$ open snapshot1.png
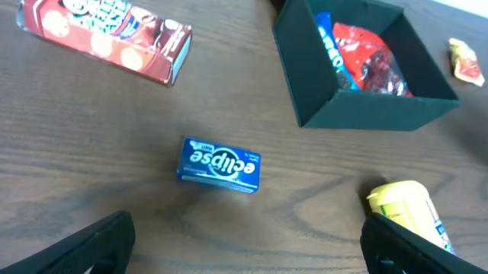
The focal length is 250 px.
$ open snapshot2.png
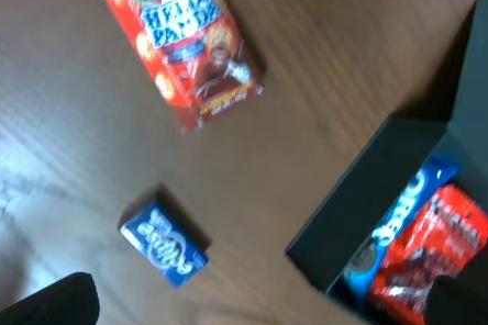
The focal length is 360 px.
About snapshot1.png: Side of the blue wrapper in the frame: right.
